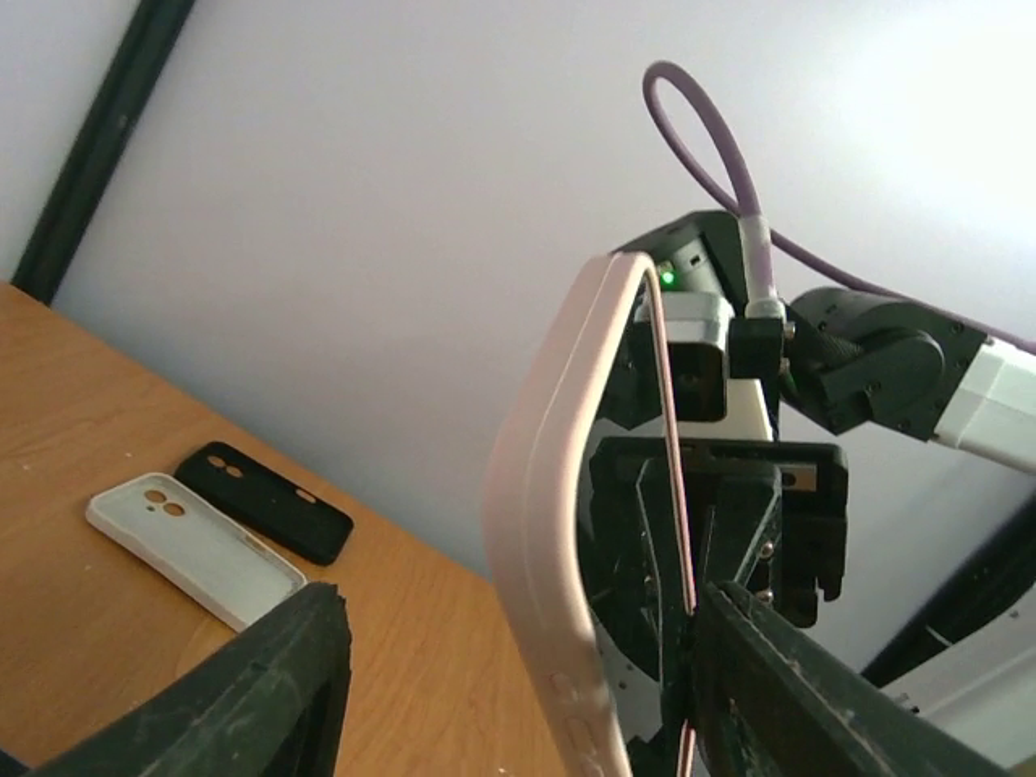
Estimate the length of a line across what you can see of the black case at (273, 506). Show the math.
Real size ≈ 15.3 cm
Edge pixels: (188, 457), (342, 547)
Apparent size = sqrt((342 - 188)^2 + (547 - 457)^2) = 178 px
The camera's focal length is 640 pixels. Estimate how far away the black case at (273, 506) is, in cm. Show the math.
Depth = focal length * real size / apparent size = 640 * 15.3 / 178 = 55.0 cm
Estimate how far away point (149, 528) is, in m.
0.45
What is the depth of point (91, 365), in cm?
58.0
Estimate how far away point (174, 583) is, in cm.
42.4
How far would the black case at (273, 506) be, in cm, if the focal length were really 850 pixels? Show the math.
Depth = focal length * real size / apparent size = 850 * 15.3 / 178 = 73.1 cm
